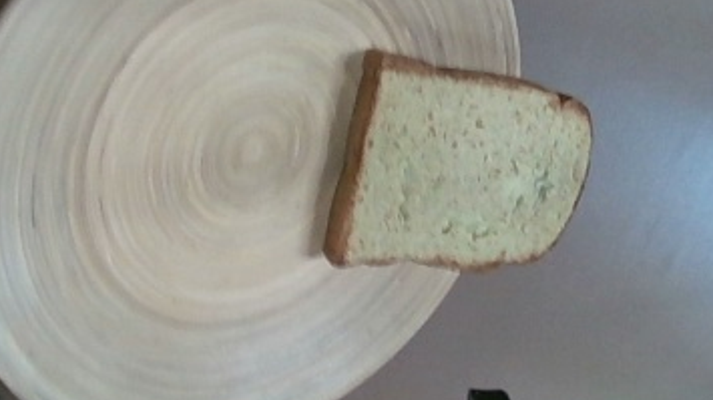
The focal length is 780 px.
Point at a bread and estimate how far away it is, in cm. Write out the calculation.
Location: (464, 173)
Opposite edges: (443, 267), (481, 73)
Size in pixels = sqrt((481 - 443)**2 + (267 - 73)**2) = 198 px
True size ~ 11.0 cm
Distance from the camera = focal length * true size / size in pixels = 780 * 11.0 / 198 = 43.3 cm
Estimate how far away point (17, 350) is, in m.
0.314
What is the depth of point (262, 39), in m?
0.366
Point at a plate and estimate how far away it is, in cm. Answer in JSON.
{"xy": [147, 149], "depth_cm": 35.1}
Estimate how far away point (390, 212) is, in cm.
41.4
